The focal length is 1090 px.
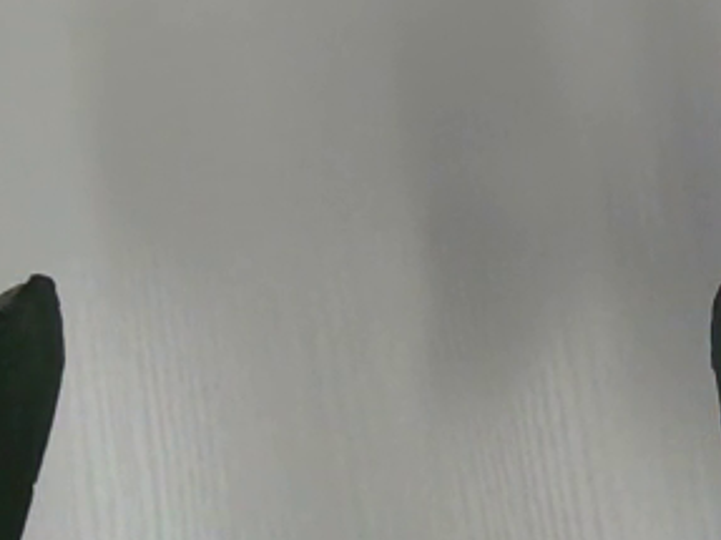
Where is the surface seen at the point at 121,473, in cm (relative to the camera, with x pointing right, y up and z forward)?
(-6.1, -5.2, 29.1)

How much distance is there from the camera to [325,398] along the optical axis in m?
0.271

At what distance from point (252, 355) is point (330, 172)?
0.164 feet

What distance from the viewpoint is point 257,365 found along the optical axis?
0.277 m

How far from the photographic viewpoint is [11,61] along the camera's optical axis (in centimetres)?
29.4

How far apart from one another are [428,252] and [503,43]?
53mm

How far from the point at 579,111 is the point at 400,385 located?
0.078m

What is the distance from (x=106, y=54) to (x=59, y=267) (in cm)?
5.8

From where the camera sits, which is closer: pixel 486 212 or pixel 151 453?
pixel 486 212

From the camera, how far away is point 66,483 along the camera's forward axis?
29.7 cm

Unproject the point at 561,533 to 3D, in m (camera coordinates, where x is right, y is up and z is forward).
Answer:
(0.046, -0.060, 0.255)

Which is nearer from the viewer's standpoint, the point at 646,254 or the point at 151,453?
the point at 646,254

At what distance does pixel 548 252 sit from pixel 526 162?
0.071 feet

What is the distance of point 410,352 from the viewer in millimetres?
263

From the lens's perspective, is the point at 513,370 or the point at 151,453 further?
the point at 151,453

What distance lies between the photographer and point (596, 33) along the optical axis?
24.4 cm

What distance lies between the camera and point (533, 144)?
0.250m

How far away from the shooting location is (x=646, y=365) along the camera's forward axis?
0.246 meters

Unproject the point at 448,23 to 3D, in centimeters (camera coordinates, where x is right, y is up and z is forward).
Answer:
(2.1, 5.9, 25.5)

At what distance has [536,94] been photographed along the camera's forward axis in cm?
24.9

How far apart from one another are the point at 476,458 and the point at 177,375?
0.080 meters
